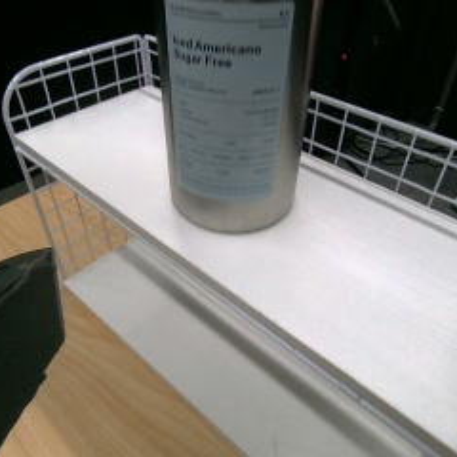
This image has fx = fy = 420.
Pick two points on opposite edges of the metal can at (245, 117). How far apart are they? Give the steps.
Real size ≈ 7.7 cm
Edges: (164, 117), (305, 117)
Apparent size = 305 - 164 = 141 px
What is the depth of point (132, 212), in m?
0.270
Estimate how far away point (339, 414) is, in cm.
36.8
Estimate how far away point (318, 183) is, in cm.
29.9
